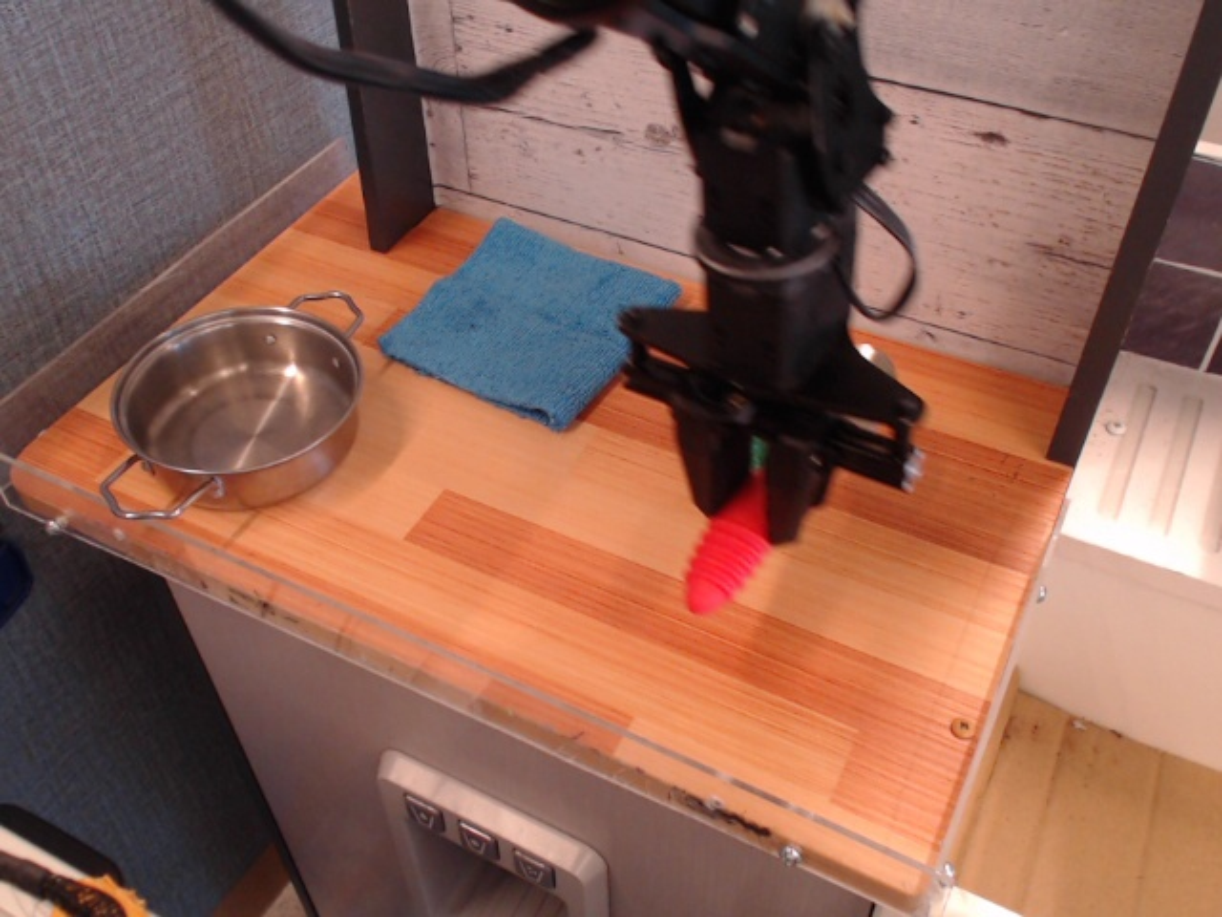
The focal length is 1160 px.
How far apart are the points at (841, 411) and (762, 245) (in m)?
0.066
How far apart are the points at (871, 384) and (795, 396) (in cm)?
2.3
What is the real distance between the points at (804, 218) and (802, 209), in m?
0.004
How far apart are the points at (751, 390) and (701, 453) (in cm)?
3.8
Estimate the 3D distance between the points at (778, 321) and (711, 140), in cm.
5.5
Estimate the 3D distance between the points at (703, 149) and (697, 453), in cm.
10.8
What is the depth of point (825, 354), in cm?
35.3
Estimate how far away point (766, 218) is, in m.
0.307
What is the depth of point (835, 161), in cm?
29.5
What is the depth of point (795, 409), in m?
0.363
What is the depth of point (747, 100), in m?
0.310
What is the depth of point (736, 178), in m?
0.305
